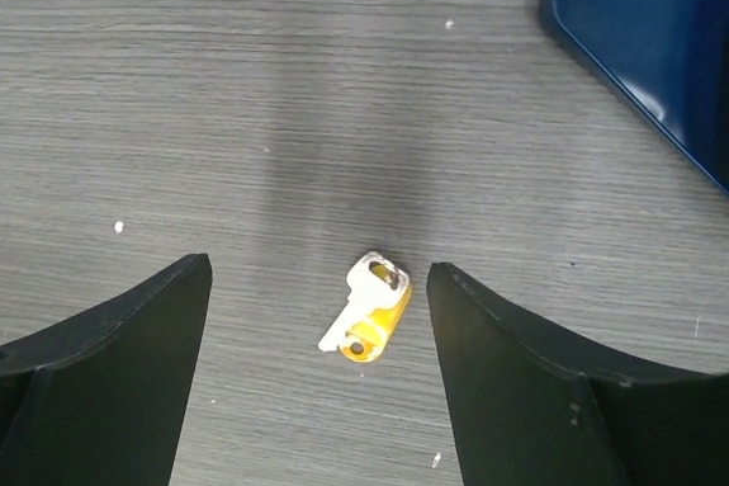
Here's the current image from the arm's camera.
Left/right offset of the yellow-tagged key with respect to the end effector?
-> 1.9 cm to the right
What's the approach distance from the fingertips to the yellow-tagged key?
-> 2.0 cm
